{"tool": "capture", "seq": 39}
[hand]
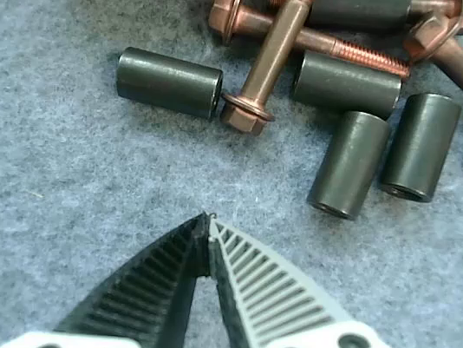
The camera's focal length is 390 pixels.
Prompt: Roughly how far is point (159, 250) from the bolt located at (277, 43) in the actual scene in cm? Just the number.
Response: 7

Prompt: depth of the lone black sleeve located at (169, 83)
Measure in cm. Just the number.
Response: 13

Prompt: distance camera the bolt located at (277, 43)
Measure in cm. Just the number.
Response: 13

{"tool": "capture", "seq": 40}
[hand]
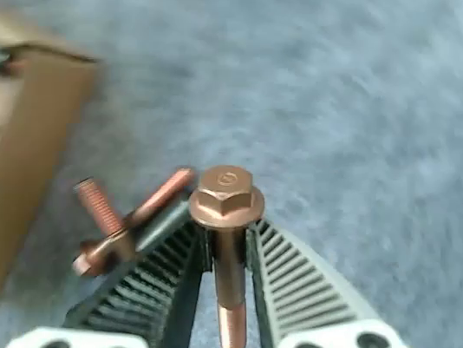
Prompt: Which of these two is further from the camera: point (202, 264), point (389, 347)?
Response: point (202, 264)

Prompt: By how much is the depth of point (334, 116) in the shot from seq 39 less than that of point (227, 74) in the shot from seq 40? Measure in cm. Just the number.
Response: 4

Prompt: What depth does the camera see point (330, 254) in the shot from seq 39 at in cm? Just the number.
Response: 14

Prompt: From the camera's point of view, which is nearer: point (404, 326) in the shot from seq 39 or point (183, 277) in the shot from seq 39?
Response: point (183, 277) in the shot from seq 39

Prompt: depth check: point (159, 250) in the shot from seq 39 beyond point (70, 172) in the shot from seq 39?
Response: Nope

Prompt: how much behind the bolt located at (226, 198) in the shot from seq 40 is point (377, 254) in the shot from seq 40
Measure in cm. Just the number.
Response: 7

